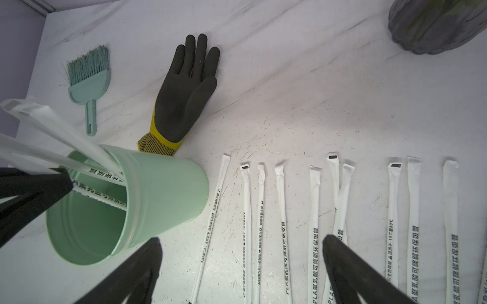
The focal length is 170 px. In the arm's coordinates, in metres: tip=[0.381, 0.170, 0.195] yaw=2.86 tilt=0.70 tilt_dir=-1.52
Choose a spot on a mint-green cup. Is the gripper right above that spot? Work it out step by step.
Mint-green cup: at (92, 230)
Going straight down, the gripper lands at: (272, 207)
Gap right in the picture ≈ -0.191 m
Gap up in the picture ≈ -0.018 m
Picture right, in the arm's axes = (cos(yaw), sin(yaw)) = (cos(2.86), sin(2.86)) = (-0.961, 0.278)
Picture up, in the arm's axes = (-sin(yaw), cos(yaw)) = (-0.278, -0.961)
Move = gap right × picture right + gap up × picture up = -0.191 × (-0.961, 0.278) + (-0.018) × (-0.278, -0.961) = (0.189, -0.036) m
New position = tip + move = (0.381, 0.170) + (0.189, -0.036) = (0.570, 0.134) m
Length of the move = √(0.189² + (-0.036)²) = 0.192 m
Lined up (within 0.02 m)? 0.192 ≥ 0.02, so no
